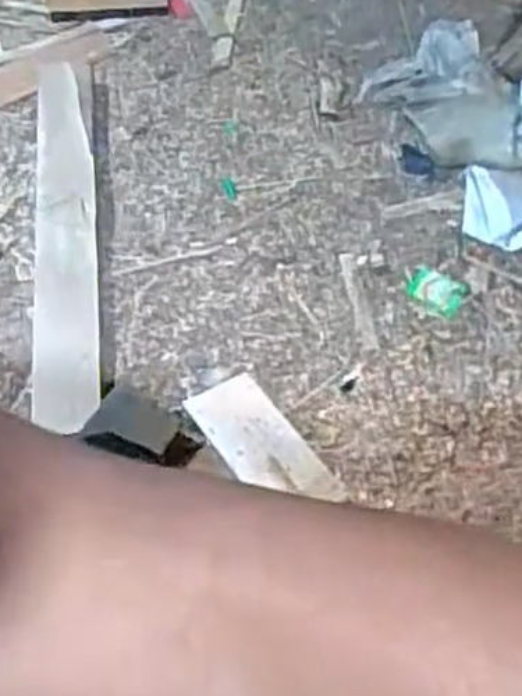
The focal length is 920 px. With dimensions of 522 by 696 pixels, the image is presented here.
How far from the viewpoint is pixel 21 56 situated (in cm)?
140.3

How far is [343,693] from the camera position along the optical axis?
8.69 inches

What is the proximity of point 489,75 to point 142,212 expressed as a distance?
0.61 metres

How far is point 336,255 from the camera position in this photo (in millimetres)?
1254

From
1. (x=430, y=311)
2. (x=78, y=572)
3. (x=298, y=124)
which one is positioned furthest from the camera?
(x=298, y=124)

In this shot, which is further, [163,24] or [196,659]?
[163,24]

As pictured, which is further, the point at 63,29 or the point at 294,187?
the point at 63,29

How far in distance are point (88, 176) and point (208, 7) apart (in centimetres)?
43.5

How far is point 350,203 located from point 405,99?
24.1 centimetres

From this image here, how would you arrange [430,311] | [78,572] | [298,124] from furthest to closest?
[298,124] > [430,311] > [78,572]

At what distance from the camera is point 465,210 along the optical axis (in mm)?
1287

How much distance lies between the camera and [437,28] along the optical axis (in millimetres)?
1524

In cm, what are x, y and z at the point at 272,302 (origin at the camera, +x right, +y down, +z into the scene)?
(1.4, -6.1, 120.7)

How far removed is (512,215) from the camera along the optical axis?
130.4cm

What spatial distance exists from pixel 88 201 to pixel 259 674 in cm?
106.6

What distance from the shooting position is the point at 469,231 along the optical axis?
4.173ft

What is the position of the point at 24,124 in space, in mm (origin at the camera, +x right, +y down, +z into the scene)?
(-362, -342, 1361)

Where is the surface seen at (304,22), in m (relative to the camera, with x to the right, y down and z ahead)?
(0.076, -0.558, 1.545)

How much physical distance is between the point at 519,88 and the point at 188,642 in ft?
4.51

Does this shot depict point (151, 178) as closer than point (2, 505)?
No

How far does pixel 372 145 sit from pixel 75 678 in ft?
4.07

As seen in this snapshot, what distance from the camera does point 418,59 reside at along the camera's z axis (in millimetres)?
1466

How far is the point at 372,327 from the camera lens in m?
1.20
